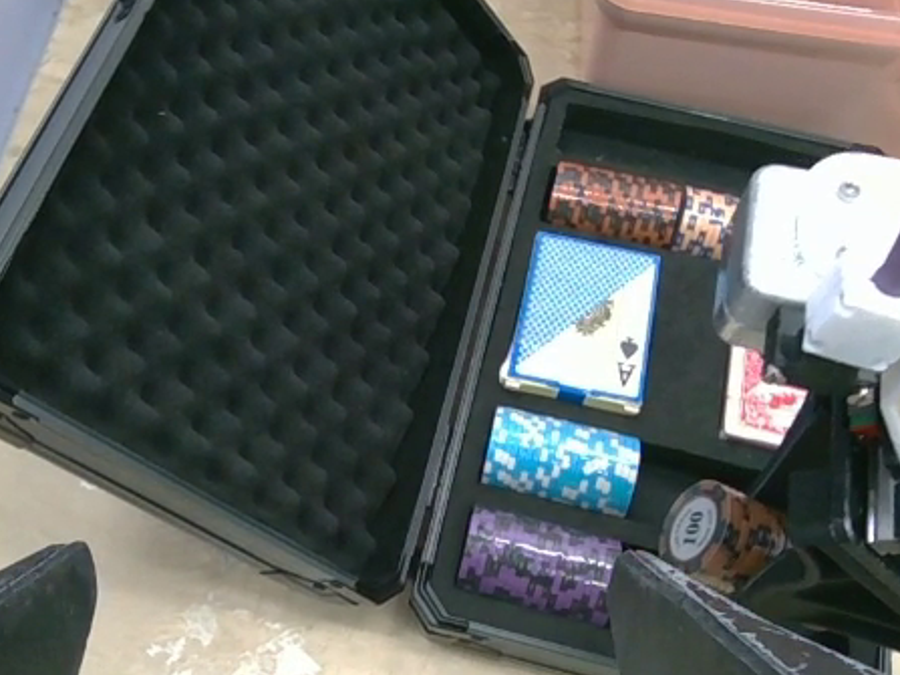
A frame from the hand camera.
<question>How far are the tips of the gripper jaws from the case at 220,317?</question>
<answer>~22.7 centimeters</answer>
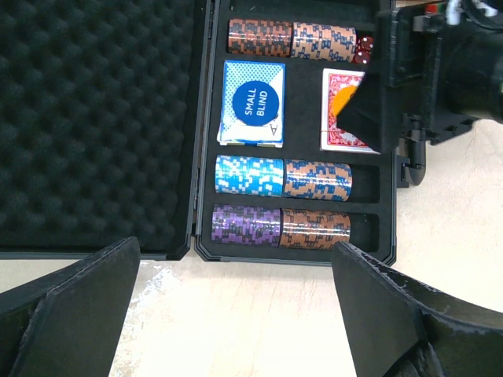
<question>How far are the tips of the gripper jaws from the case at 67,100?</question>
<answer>~21.7 centimeters</answer>
